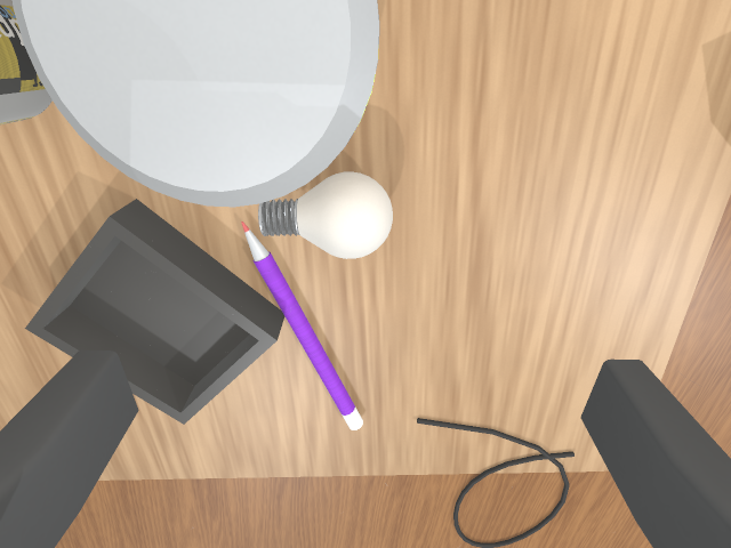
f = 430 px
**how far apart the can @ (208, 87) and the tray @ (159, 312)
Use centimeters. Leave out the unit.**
20.3

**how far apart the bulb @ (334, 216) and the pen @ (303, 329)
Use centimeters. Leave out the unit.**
8.3

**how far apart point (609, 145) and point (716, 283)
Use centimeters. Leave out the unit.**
10.6

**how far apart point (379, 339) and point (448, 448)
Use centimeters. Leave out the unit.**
10.2

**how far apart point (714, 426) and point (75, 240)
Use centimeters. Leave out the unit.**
40.0

